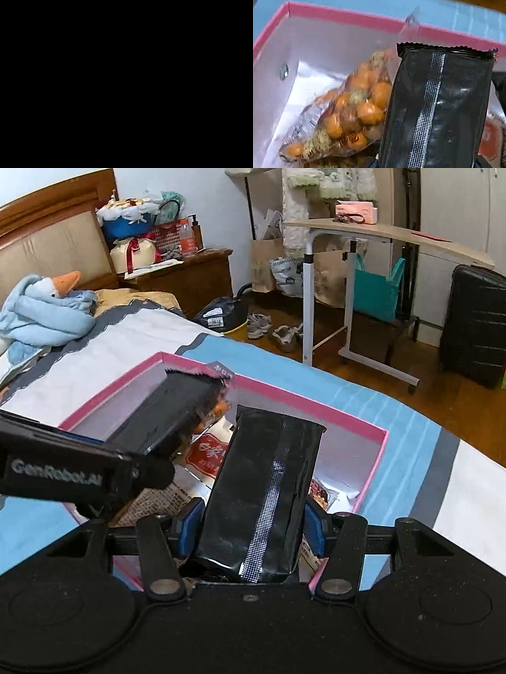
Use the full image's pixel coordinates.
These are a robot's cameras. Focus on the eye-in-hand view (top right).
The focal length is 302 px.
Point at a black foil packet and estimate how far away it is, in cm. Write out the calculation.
Position in the image: (431, 143)
Opposite edges: (383, 136), (476, 152)
Size in pixels = sqrt((476 - 383)^2 + (152 - 136)^2) = 94 px
True size ≈ 4.5 cm
Distance from the camera = focal length * true size / size in pixels = 302 * 4.5 / 94 = 14.5 cm
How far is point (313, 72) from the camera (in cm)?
32.6
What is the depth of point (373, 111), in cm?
20.1
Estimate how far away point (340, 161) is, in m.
0.243
